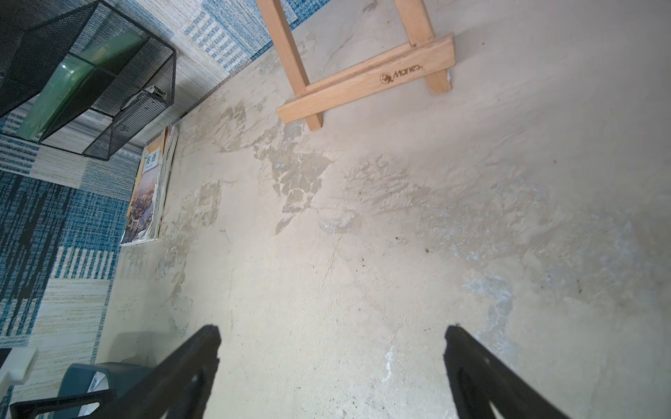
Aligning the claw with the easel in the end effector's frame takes 7.3 centimeters to the right and 10.4 centimeters up.
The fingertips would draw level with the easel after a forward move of 16.7 centimeters.
